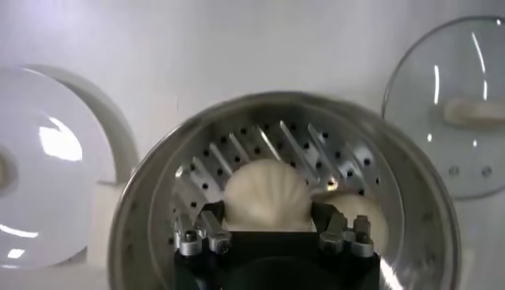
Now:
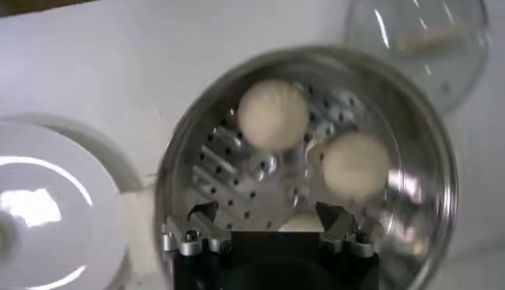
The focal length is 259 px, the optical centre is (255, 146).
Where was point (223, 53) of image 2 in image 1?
[255, 62]
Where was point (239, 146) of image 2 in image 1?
[228, 168]
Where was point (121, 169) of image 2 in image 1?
[120, 143]
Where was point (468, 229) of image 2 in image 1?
out of view
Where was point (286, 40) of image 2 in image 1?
[325, 68]
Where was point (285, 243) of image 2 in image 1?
on the gripper
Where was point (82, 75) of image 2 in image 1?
[112, 42]
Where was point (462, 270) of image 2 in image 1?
out of view
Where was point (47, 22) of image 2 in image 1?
out of view
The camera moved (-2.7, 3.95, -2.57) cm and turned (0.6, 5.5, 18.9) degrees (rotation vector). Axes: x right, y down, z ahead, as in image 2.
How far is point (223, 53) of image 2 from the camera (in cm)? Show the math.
In image 1: (255, 62)
Lens distortion: small
With the camera's turn undone = (255, 62) rotated by (-0.6, -5.5, -18.9) degrees = (204, 73)
Disparity in y = 73 - 53 = 20 px
Pixels from centre = 73 - 146 = -73 px
Depth = (focal length * move down - pixels from centre * move ahead) / disparity = (259 * 3.95 - (-73) * (-2.57)) / 20 = (1023.05 - 187.61) / 20 = 835.44 / 20 = 41.8 cm
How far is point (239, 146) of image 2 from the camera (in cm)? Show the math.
In image 1: (228, 168)
Lens distortion: small
With the camera's turn undone = (228, 168) rotated by (-0.6, -5.5, -18.9) degrees = (212, 183)
Disparity in y = 183 - 146 = 37 px
Pixels from centre = 183 - 146 = 37 px
Depth = (focal length * move down - pixels from centre * move ahead) / disparity = (259 * 3.95 - 37 * (-2.57)) / 37 = (1023.05 - (-95.09)) / 37 = 1118.14 / 37 = 30.2 cm
